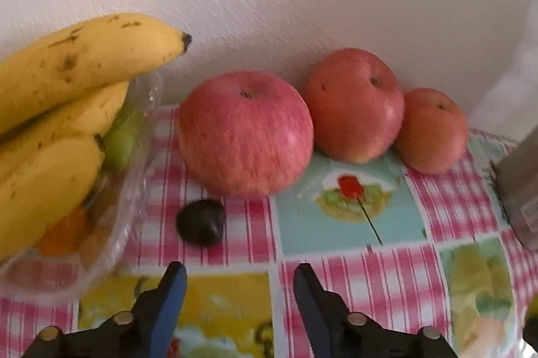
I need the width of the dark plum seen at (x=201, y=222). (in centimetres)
about 3.0 cm
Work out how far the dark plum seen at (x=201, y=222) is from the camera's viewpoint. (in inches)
about 6.0 in
